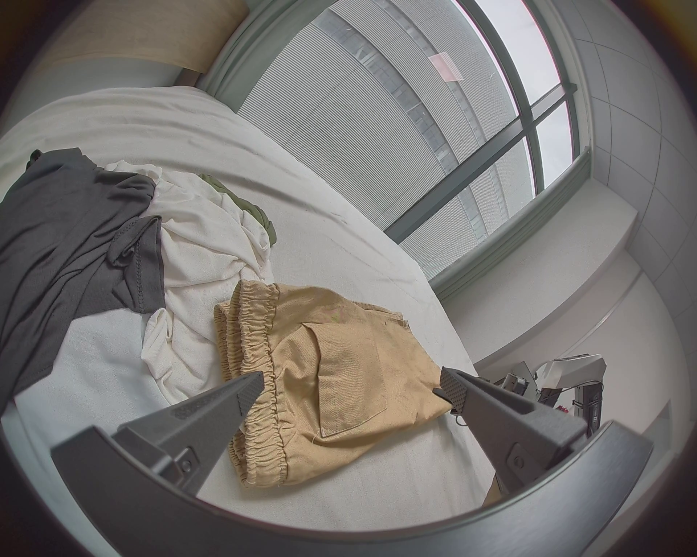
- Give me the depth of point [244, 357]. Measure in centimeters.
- 11.5 cm
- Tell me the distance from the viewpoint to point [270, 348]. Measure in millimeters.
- 138 mm
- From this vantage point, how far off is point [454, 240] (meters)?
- 1.552 m
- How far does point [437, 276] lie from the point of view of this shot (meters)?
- 1.769 m
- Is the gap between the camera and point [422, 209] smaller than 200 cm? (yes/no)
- Yes
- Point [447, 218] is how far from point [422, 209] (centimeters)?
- 24.6 cm
